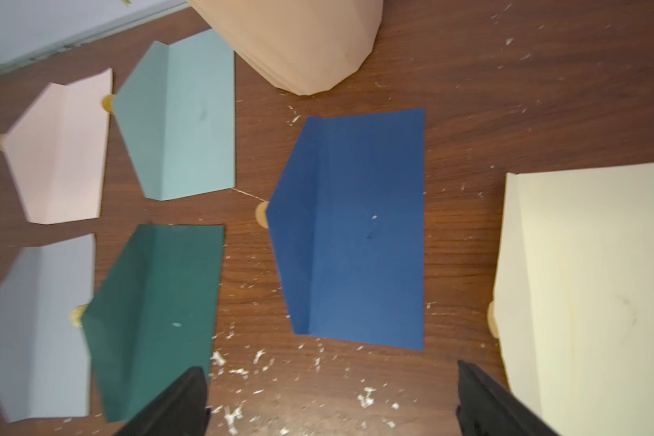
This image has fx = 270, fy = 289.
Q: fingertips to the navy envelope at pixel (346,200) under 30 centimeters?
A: yes
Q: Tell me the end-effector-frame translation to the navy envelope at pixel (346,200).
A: right: 3.3 centimeters, down: 2.5 centimeters, forward: 22.3 centimeters
